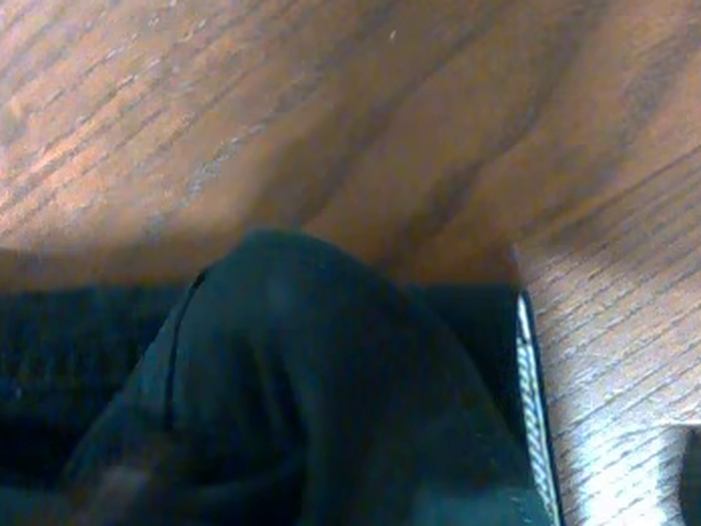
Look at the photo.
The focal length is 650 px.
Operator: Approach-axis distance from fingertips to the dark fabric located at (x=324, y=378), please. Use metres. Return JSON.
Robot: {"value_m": 0.051}
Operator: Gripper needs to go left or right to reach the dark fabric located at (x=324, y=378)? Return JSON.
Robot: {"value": "left"}
